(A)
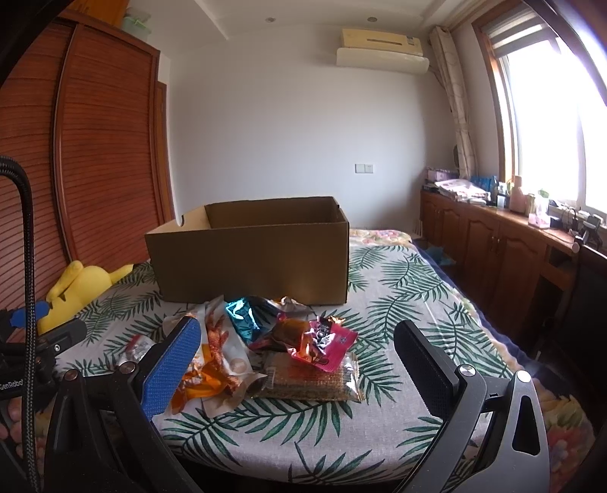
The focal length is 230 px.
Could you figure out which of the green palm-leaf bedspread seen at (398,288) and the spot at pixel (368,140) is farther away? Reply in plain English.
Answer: It would be the spot at pixel (368,140).
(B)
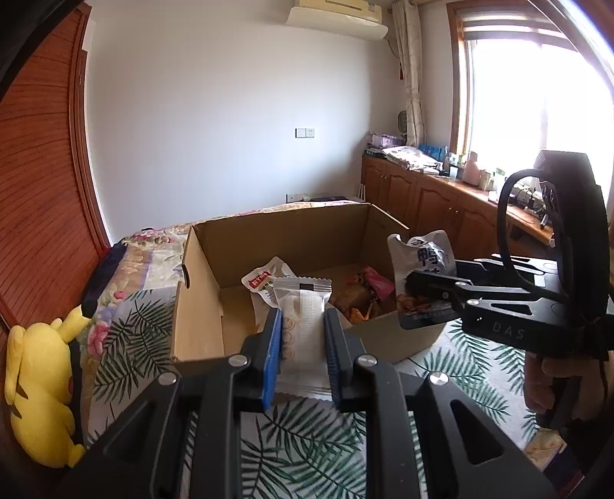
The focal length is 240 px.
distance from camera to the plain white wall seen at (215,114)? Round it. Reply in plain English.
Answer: Maybe 1.5m.
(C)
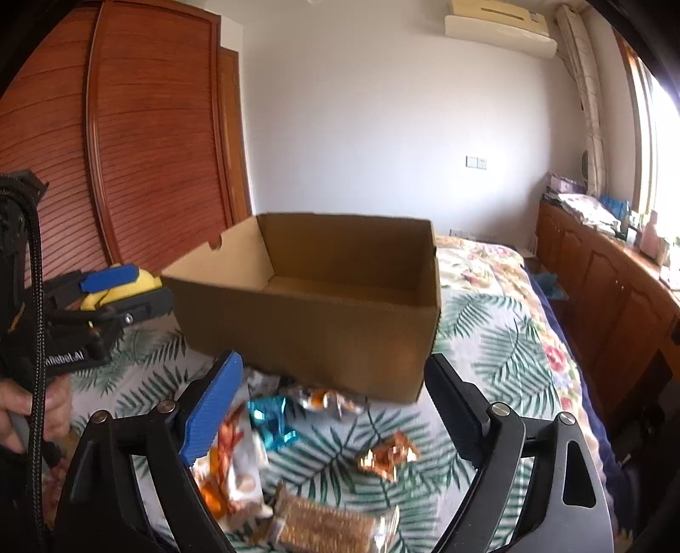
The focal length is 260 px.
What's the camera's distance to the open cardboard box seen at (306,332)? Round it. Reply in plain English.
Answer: I'd estimate 0.2m.
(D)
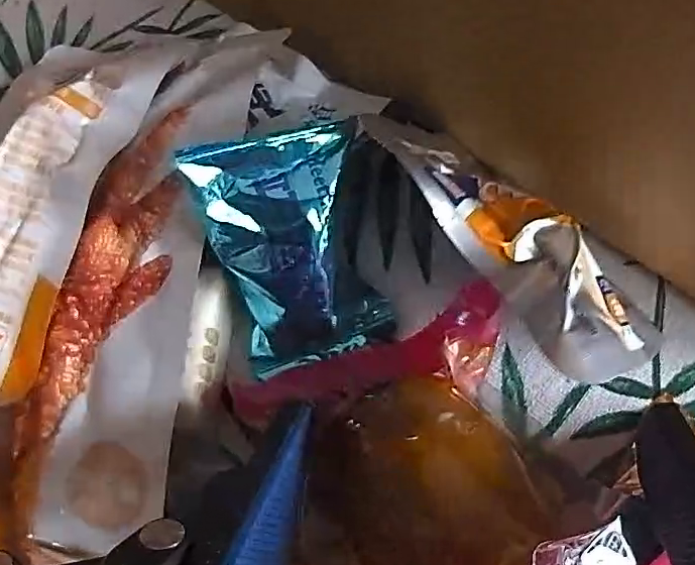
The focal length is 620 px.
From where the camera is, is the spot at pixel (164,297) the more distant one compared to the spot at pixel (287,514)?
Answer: Yes
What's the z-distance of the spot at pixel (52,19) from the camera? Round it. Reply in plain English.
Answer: Approximately 0.2m.
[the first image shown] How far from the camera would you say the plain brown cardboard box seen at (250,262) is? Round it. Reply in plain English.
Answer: I'd estimate 0.3m.
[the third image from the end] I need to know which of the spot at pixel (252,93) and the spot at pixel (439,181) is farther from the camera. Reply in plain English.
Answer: Farther: the spot at pixel (252,93)
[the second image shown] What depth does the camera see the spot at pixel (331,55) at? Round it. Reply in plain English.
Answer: I'd say 1.5m.
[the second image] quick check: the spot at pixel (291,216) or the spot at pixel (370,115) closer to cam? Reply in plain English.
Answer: The closer one is the spot at pixel (291,216).
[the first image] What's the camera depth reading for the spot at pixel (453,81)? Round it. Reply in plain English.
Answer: The depth is 1.2m.
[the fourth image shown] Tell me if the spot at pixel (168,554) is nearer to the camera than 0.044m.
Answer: No
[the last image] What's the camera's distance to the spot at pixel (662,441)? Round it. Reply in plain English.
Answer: 0.1m from the camera.
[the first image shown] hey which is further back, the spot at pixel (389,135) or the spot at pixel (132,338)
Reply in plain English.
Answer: The spot at pixel (389,135) is the more distant one.
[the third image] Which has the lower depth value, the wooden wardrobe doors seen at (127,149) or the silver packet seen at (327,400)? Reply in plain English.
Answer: The silver packet, it seems.
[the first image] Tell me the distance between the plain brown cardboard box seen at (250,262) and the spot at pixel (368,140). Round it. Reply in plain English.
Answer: About 2.0m.
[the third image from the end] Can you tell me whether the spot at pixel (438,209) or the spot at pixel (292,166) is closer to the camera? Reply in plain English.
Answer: The closer one is the spot at pixel (438,209).
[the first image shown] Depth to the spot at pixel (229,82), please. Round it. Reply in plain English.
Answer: 1.7m or so.
